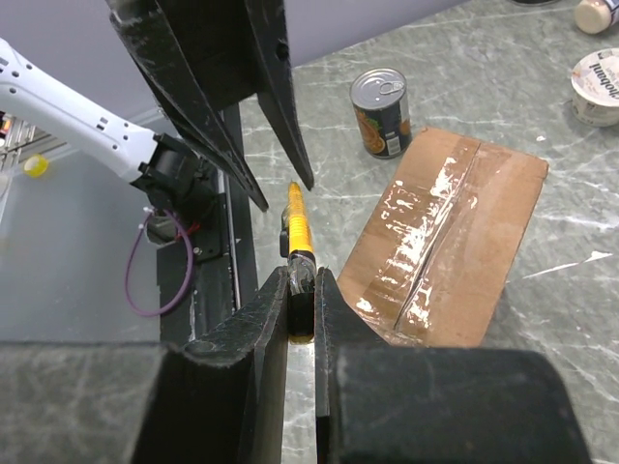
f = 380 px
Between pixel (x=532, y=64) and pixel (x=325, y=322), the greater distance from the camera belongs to pixel (x=532, y=64).
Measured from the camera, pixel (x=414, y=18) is 71.9 cm away.
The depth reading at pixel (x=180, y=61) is 18.1 cm.
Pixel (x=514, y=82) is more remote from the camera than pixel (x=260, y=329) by 48.4 cm.
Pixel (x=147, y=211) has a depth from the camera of 65.9 cm.
